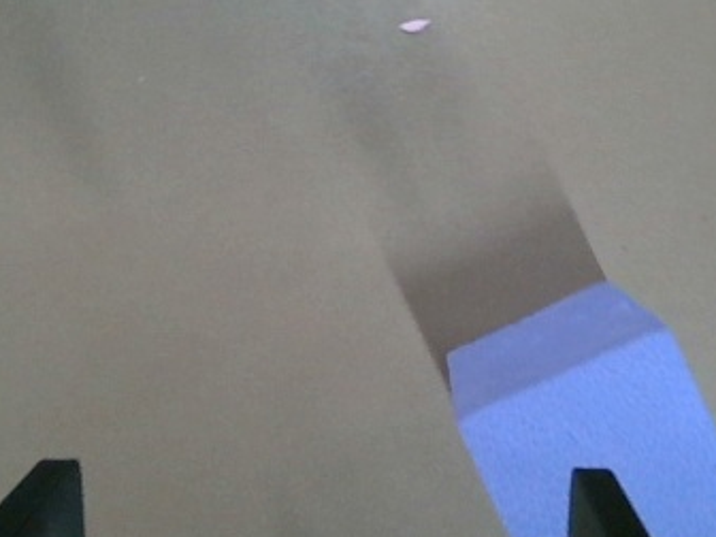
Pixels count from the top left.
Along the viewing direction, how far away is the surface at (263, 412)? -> Depth: 282 mm.
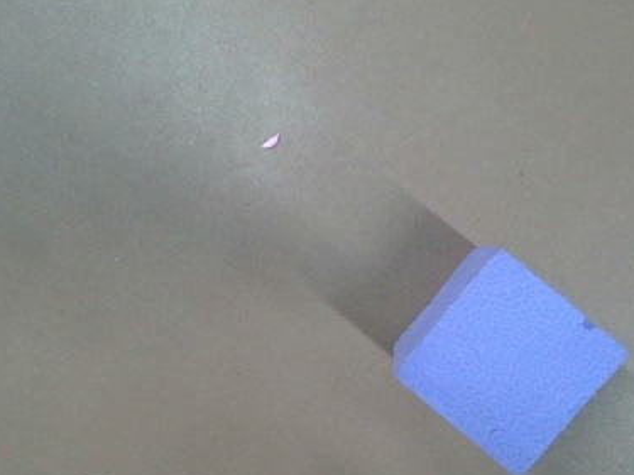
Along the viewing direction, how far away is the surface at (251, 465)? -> Depth: 300 mm.
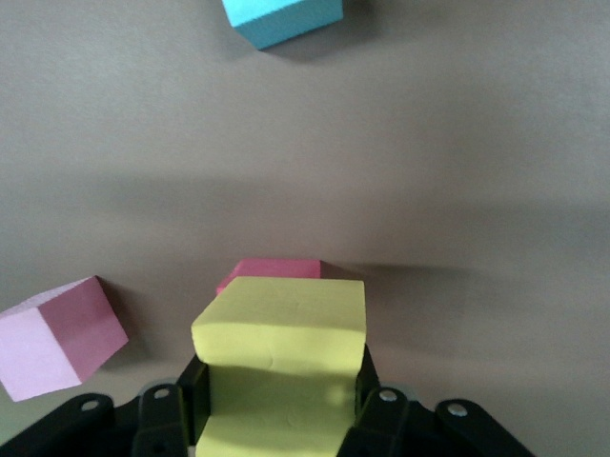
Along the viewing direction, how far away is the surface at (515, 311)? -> Depth: 272 mm.
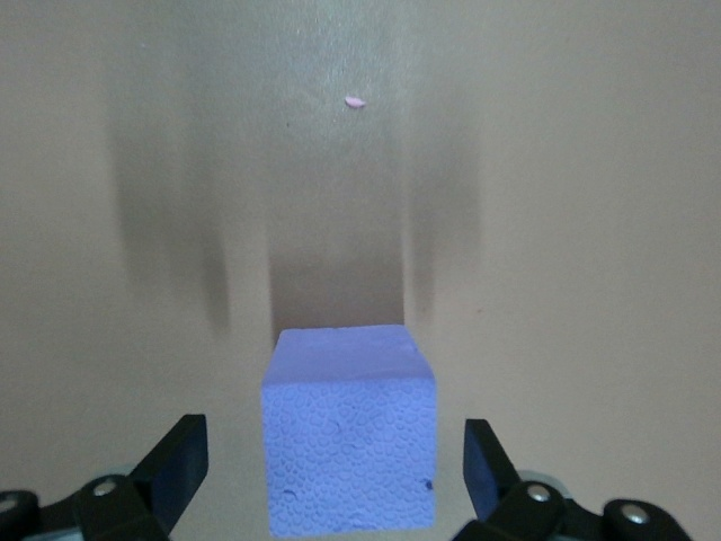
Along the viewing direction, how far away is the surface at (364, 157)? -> Depth: 194 mm.
